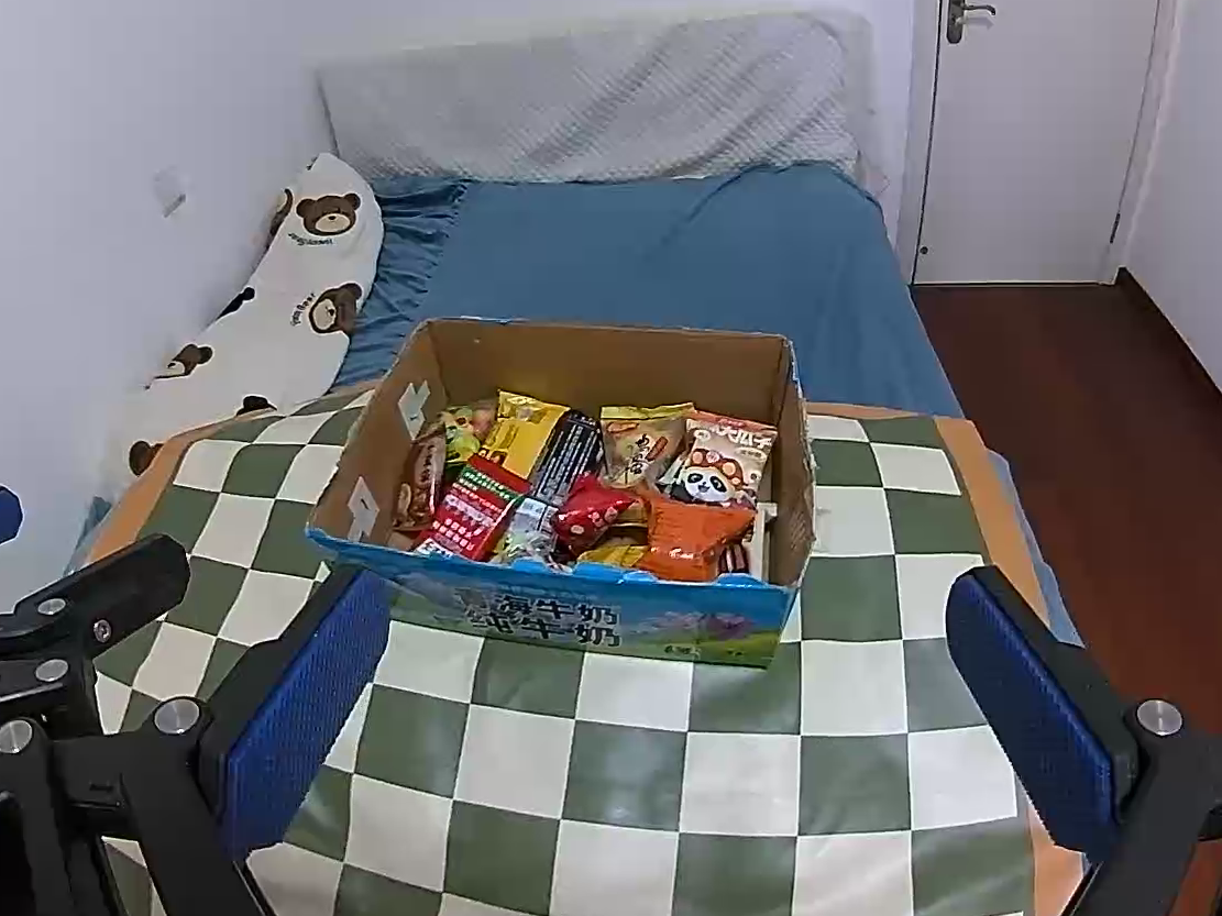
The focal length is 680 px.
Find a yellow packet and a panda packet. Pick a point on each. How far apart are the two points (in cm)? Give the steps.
Yellow packet: pixel (519, 430), depth ≈ 62.3 cm
Panda packet: pixel (722, 465), depth ≈ 56.9 cm
Difference in the image plane ≈ 18.6 cm
Depth difference = 62.3 - 56.9 = 5.4 cm
Straight-line distance = √(difference in the image plane² + depth difference²) = √(18.6² + 5.4²) = 19.4 cm
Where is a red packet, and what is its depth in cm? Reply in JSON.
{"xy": [483, 495], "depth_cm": 56.3}
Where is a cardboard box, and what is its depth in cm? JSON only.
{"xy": [452, 361], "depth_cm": 66.6}
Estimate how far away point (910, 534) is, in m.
0.572
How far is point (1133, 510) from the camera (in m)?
1.366
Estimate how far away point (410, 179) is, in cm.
184.2
